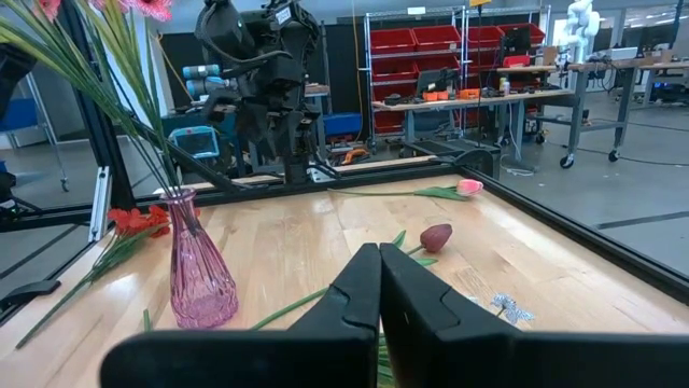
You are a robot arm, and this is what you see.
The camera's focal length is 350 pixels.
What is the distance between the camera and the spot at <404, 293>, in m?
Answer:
About 0.073m
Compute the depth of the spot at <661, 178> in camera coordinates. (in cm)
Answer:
About 283.2cm
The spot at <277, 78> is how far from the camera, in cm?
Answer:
About 48.7cm
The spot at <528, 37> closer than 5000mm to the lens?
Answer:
Yes
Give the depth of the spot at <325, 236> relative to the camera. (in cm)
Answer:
About 54.9cm
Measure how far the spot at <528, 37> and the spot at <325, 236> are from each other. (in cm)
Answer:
About 420.5cm
